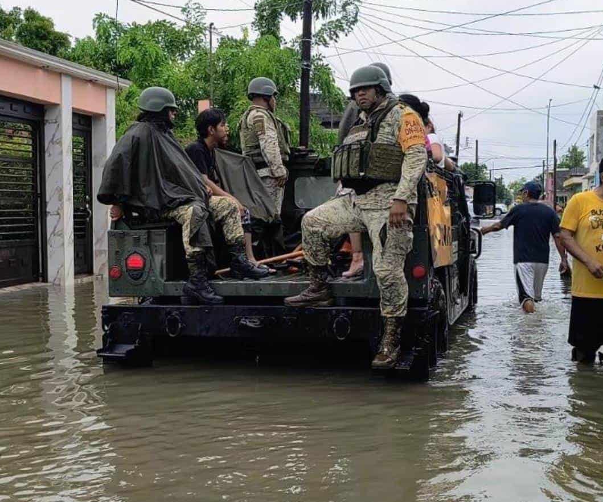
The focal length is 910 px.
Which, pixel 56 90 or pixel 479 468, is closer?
pixel 479 468

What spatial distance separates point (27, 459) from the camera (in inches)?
189

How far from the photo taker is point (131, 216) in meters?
7.15

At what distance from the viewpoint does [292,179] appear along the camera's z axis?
346 inches

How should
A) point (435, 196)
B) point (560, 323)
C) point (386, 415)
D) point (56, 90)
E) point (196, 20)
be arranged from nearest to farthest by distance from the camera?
point (386, 415)
point (435, 196)
point (560, 323)
point (56, 90)
point (196, 20)

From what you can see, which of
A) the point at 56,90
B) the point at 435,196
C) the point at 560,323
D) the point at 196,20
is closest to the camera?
the point at 435,196

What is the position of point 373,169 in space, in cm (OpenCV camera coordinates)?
(50, -57, 640)

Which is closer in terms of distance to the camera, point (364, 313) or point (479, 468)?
point (479, 468)

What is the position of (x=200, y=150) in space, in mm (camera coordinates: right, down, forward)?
(-852, -847, 7732)

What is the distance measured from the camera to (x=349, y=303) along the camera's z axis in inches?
265

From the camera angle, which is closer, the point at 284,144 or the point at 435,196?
the point at 435,196

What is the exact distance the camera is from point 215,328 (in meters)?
6.78

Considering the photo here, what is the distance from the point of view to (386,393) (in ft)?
21.0

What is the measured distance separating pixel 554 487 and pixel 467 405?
5.83ft

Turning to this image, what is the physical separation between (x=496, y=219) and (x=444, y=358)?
44.0 meters

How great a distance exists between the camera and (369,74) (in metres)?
6.55

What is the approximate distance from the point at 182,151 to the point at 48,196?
868 centimetres

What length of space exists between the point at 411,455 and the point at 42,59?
448 inches

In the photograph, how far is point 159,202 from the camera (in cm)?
697

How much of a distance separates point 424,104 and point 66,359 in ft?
12.6

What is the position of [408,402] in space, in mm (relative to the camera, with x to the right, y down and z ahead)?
(716, 1017, 6088)

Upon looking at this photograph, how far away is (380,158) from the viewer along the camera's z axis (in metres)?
6.40

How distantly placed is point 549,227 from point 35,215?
8.78m
